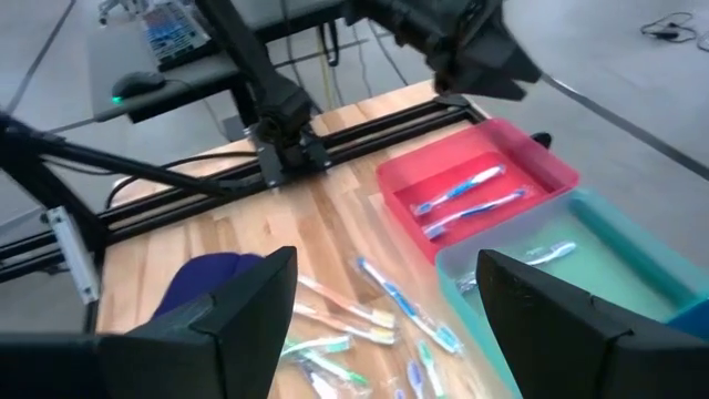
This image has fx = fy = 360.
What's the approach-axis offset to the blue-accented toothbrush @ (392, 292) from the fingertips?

325 millimetres.

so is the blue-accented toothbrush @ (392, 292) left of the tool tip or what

No.

